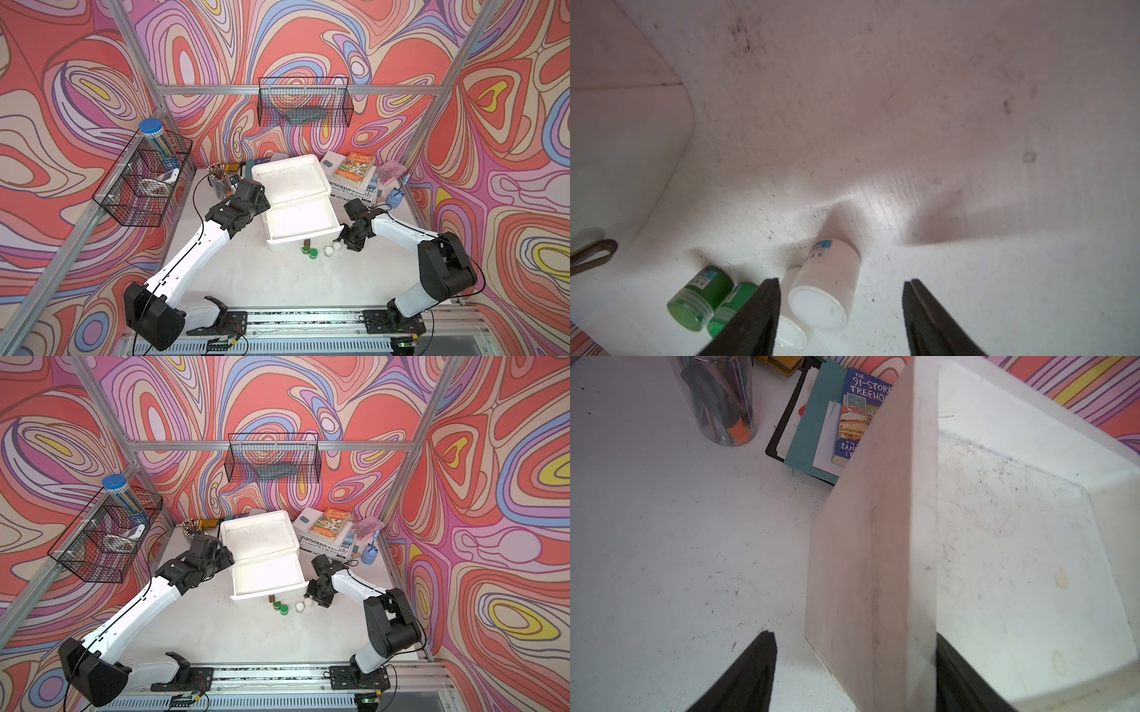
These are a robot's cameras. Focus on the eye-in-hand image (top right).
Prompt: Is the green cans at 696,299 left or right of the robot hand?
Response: Left

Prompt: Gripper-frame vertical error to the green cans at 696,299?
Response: 61 millimeters down

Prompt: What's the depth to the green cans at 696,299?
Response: 156 millimeters

